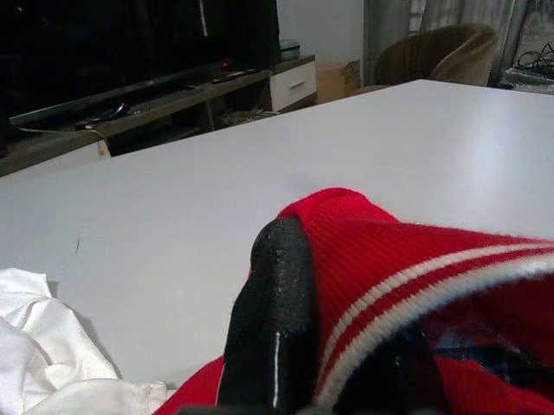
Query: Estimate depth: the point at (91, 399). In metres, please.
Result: About 0.190 metres
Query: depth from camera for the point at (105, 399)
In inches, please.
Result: About 7.6 inches
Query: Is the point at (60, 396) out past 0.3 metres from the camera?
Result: Nope
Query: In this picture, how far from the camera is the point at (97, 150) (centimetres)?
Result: About 126.7 centimetres
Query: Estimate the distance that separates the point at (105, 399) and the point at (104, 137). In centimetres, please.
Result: About 126.5 centimetres
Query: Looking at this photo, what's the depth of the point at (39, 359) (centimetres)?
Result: About 21.2 centimetres
